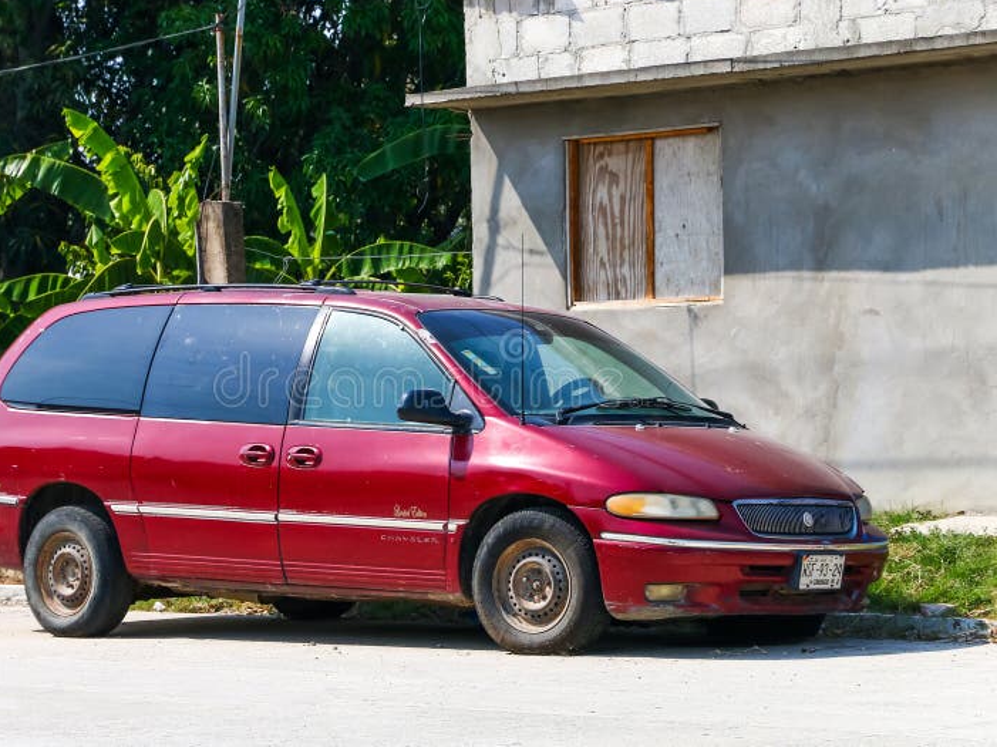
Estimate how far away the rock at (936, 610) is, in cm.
1024.2
